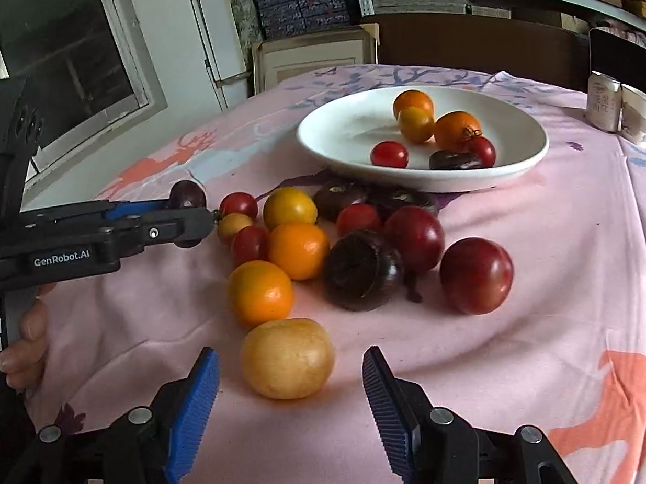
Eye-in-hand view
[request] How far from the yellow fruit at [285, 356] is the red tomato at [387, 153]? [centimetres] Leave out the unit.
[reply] 19.0
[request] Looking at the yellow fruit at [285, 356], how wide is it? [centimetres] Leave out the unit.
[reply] 4.0
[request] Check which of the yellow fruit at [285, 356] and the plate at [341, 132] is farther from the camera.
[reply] plate
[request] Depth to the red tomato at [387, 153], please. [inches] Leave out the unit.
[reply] 9.4
